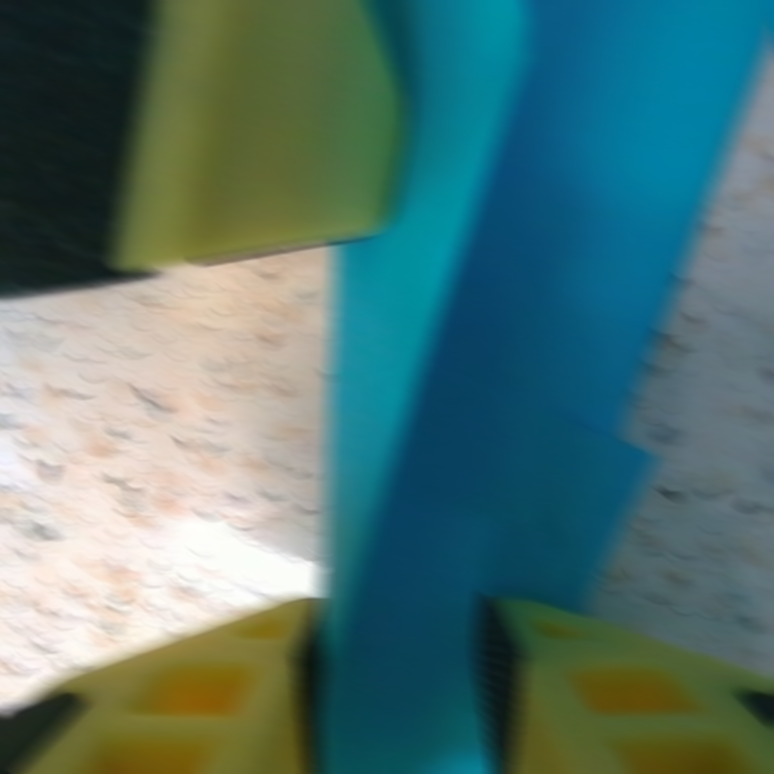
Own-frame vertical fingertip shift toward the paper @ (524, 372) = up
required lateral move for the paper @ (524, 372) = right
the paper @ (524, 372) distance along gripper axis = 0.7 cm
